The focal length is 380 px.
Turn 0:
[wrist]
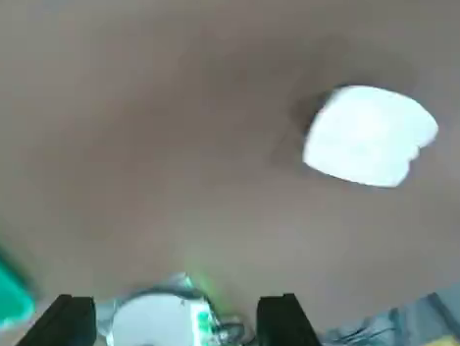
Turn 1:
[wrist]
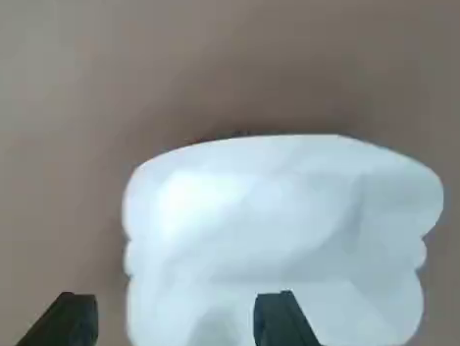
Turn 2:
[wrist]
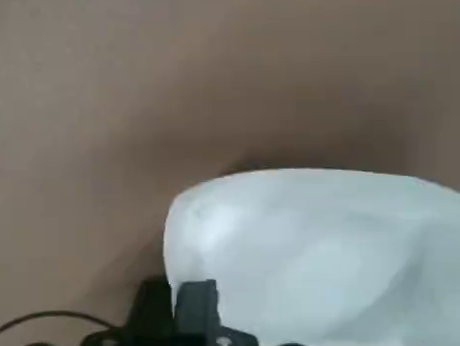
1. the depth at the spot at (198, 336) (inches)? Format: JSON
{"result_in": 4.2}
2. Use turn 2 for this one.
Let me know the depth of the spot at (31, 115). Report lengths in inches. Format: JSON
{"result_in": 5.9}
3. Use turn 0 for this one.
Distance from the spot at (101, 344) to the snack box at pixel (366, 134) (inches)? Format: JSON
{"result_in": 21.9}
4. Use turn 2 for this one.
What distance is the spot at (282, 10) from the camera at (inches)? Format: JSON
{"result_in": 6.1}
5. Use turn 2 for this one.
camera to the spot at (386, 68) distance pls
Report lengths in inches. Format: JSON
{"result_in": 6.6}
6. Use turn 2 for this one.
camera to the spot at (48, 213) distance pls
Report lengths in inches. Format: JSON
{"result_in": 6.2}
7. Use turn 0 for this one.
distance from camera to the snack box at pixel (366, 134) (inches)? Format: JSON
{"result_in": 18.6}
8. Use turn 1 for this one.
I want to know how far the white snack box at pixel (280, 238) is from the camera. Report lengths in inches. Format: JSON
{"result_in": 7.3}
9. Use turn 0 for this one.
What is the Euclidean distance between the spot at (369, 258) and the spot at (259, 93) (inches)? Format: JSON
{"result_in": 14.2}
